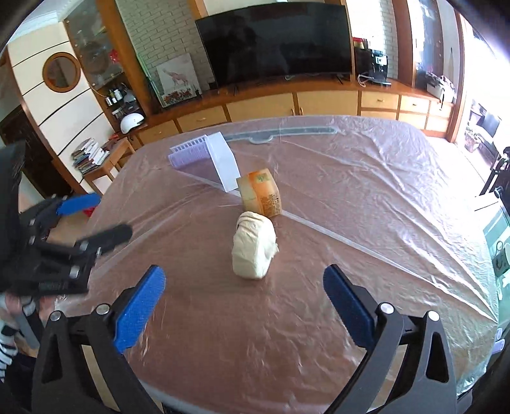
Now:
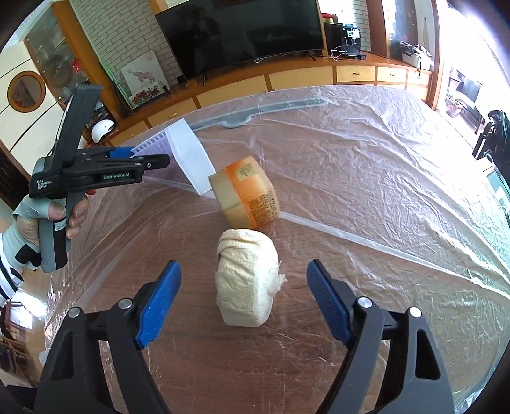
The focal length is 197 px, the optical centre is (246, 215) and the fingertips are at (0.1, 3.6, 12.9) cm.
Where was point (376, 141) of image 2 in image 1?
[368, 167]
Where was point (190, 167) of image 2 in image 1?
[221, 169]
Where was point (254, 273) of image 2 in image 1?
[257, 235]
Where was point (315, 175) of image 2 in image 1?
[312, 188]
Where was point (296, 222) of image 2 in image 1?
[292, 218]
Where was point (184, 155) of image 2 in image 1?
[219, 160]
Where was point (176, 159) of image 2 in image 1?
[213, 161]
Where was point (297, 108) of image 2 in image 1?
[310, 134]
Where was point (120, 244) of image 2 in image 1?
[155, 221]
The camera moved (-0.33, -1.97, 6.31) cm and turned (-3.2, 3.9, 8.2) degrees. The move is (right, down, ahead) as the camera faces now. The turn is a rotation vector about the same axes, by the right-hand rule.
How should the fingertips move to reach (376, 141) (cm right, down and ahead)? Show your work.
Same point in image 1: (368, 167)
Lens distortion: too large to triangulate
Estimated depth ≈ 17.3 cm
Right of the camera ≈ 14.6 cm
Down from the camera ≈ -8.2 cm
Offset = (right, down, depth) − fingertips = (14.6, -8.2, 17.3) − (0.1, 3.6, 12.9) = (14.5, -11.8, 4.4) cm
Between the fingers? no
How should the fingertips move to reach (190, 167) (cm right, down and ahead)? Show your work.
Same point in image 1: (221, 169)
Lens distortion: too large to triangulate
Estimated depth ≈ 16.5 cm
Right of the camera ≈ -4.9 cm
Down from the camera ≈ -4.2 cm
Offset = (right, down, depth) − fingertips = (-4.9, -4.2, 16.5) − (0.1, 3.6, 12.9) = (-5.0, -7.8, 3.6) cm
Between the fingers? no
